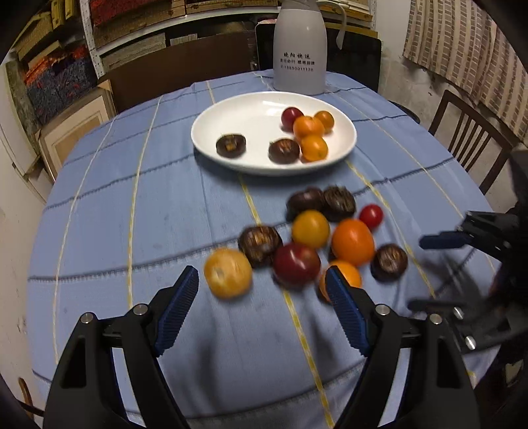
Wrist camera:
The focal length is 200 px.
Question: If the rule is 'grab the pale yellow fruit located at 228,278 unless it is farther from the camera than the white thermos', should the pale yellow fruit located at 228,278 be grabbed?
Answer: Yes.

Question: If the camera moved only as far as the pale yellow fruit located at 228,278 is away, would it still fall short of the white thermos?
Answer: Yes.

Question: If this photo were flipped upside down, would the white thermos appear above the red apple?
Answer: No.

